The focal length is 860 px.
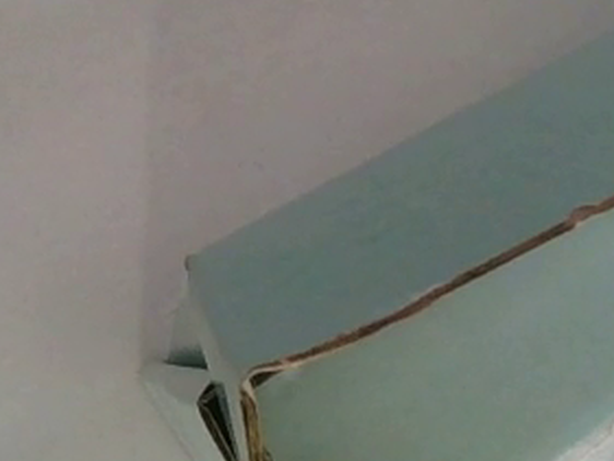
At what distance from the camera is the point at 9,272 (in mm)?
220

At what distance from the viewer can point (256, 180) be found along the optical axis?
0.238m

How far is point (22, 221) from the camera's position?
22.2 centimetres

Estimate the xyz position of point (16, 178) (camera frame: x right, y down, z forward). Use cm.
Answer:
(-7.6, -1.4, 22.3)

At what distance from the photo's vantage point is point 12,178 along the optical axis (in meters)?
0.222

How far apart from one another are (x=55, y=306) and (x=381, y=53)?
4.58 inches

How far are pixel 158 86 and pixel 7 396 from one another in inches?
3.57

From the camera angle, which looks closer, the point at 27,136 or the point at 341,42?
the point at 27,136

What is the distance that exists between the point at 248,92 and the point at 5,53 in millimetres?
66

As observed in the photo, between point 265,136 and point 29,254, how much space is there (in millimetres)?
71

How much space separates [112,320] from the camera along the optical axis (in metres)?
0.225

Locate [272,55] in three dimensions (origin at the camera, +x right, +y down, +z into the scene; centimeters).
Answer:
(-1.0, -5.0, 24.3)

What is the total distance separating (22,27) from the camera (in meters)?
0.227

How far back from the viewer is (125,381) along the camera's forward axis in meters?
0.224

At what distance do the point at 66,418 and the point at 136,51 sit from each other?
9.9 centimetres

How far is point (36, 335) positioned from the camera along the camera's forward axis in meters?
0.219

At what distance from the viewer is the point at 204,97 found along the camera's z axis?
0.237 m

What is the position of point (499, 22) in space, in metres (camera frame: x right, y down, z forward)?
(0.059, -0.064, 0.262)

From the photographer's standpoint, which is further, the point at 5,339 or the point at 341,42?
the point at 341,42
